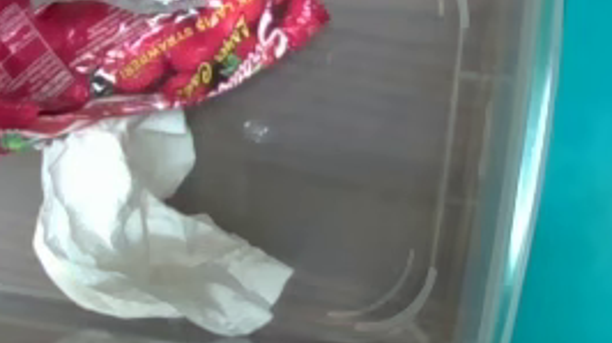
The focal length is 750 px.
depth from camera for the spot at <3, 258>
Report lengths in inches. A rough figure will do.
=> 13 inches from the camera.
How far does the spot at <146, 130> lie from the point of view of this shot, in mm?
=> Somewhere near 274 millimeters.
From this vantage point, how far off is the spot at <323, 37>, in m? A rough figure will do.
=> It's roughly 0.30 meters from the lens.
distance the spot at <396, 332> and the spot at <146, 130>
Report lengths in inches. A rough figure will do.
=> Straight line: 5 inches.
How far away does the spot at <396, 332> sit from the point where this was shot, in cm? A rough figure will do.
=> It's roughly 29 centimeters from the lens.
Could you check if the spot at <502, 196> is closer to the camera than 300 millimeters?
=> yes
